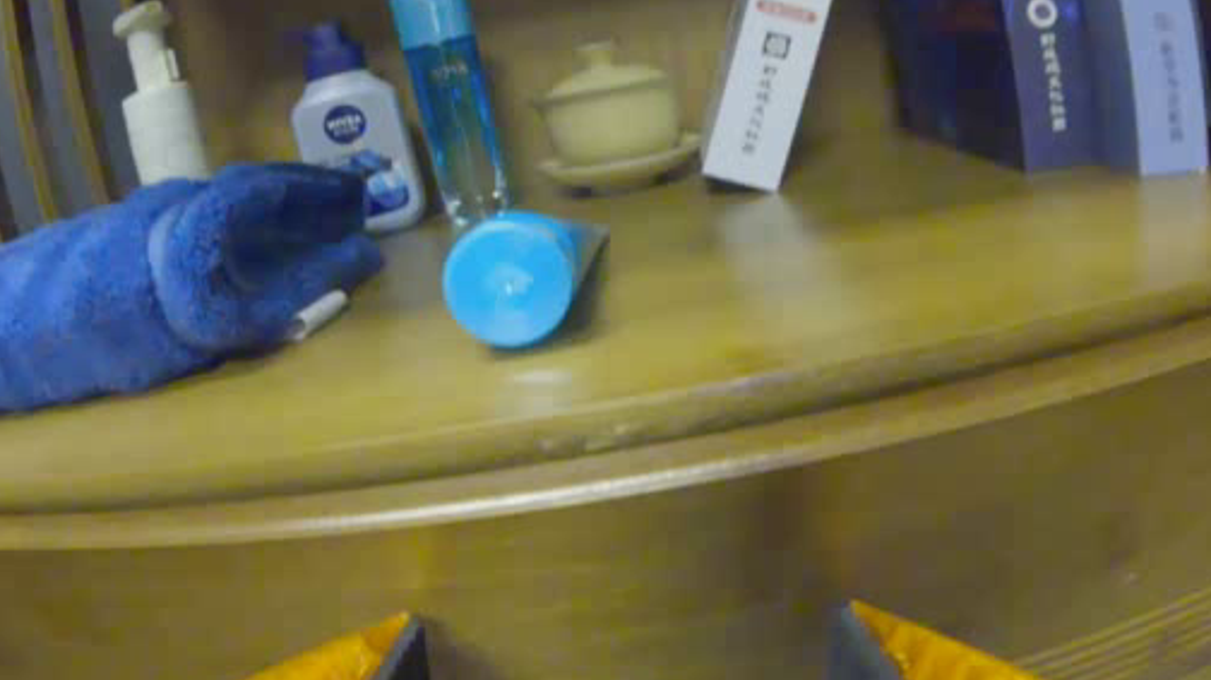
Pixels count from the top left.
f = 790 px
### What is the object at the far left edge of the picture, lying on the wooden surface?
It is a blue towel that looks rolled or folded up.

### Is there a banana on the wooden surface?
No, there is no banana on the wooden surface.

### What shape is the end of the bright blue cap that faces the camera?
The end of the cap is round, like a circle.

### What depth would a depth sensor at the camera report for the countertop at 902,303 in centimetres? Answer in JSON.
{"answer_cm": 17.6}

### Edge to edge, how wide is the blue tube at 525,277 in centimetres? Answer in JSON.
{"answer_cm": 3.3}

